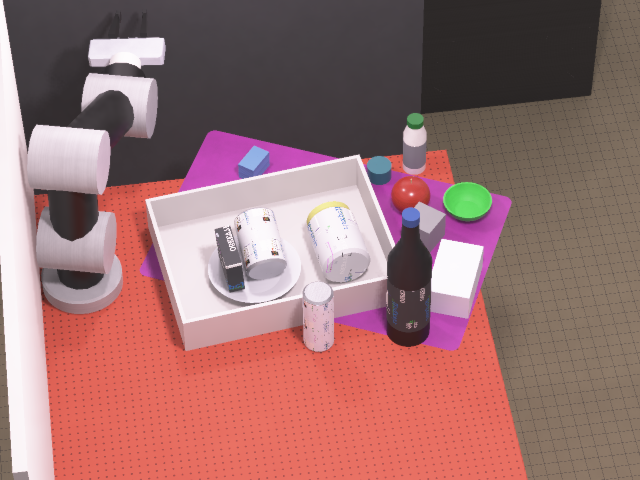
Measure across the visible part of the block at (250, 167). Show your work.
Real span ≈ 6.7 cm
Edge pixels: (242, 178), (265, 151)
Span in the image = √((265 - 242)² + (178 - 151)²) = 35 px
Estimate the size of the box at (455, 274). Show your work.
Real span ≈ 13.3 cm
Edge pixels: (448, 314), (462, 243)
Span in the image = √((462 - 448)² + (314 - 243)²) = 72 px
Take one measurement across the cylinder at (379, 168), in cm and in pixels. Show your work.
Real span ≈ 5.3 cm
Edge pixels: (379, 156), (379, 184)
Span in the image = 184 - 156 = 28 px
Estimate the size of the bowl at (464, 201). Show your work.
Real span ≈ 8.6 cm
Edge pixels: (444, 201), (491, 201)
Span in the image = 491 - 444 = 47 px
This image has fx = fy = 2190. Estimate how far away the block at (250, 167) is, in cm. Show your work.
Distance = focal length × real span / span in the image = 2190 × 6.7 / 35 = 419.2 cm
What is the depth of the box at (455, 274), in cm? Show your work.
Distance = focal length × real span / span in the image = 2190 × 13.3 / 72 = 404.5 cm
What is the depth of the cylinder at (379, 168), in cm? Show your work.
Distance = focal length × real span / span in the image = 2190 × 5.3 / 28 = 414.5 cm
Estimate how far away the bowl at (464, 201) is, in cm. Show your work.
Distance = focal length × real span / span in the image = 2190 × 8.6 / 47 = 400.7 cm
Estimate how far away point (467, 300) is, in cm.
380.6
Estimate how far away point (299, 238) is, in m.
3.969
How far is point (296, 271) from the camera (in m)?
3.892
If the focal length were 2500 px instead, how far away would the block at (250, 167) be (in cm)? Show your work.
Distance = focal length × real span / span in the image = 2500 × 6.7 / 35 = 478.6 cm
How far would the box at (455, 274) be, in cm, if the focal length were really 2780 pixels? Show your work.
Distance = focal length × real span / span in the image = 2780 × 13.3 / 72 = 513.5 cm
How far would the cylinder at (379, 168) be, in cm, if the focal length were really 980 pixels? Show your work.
Distance = focal length × real span / span in the image = 980 × 5.3 / 28 = 185.5 cm
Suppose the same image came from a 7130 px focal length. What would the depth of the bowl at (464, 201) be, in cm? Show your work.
Distance = focal length × real span / span in the image = 7130 × 8.6 / 47 = 1304.6 cm
